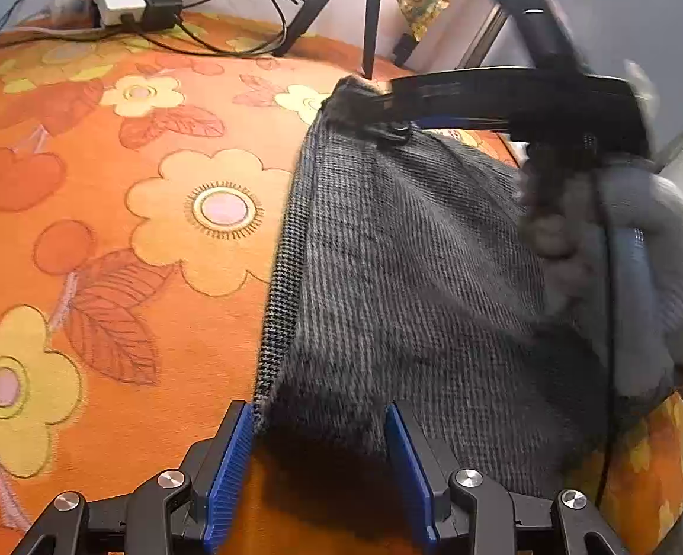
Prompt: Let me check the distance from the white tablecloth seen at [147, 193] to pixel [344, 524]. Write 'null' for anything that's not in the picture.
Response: null

